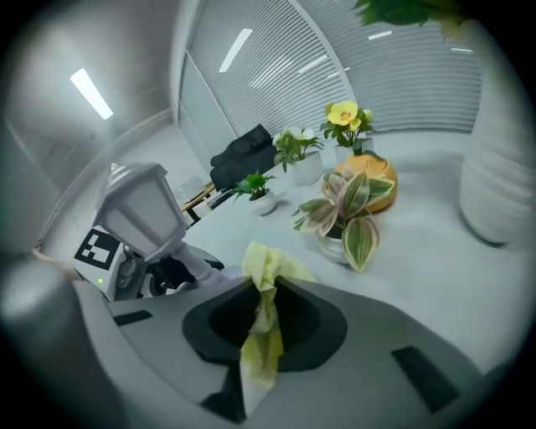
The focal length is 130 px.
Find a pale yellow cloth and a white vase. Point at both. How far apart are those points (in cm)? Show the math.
Pale yellow cloth: at (263, 262), depth ≈ 10.2 cm
White vase: at (306, 172), depth ≈ 28.6 cm
Gap in the image plane ≈ 17.1 cm
Depth gap = 28.6 - 10.2 = 18.4 cm
Distance = √(gap in the image plane² + depth gap²) = √(17.1² + 18.4²) = 25.1 cm
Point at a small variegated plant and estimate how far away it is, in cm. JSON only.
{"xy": [348, 194], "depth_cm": 8.9}
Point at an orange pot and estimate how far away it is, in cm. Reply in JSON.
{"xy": [374, 166], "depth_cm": 12.3}
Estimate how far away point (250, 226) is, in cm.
27.7
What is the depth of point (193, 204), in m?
1.365
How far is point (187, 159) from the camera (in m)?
2.698
